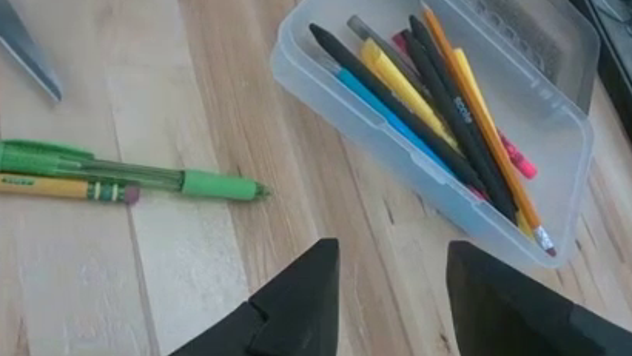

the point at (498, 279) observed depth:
82 mm
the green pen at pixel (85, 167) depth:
216 mm
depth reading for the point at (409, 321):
266 mm
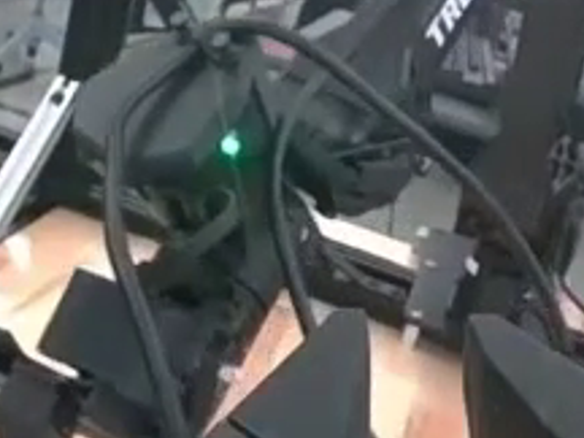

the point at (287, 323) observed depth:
665 mm
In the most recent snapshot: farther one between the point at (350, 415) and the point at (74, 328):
the point at (74, 328)
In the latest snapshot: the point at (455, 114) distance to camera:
1134 mm
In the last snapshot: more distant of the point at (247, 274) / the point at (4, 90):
the point at (4, 90)
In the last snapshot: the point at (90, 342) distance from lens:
327 mm
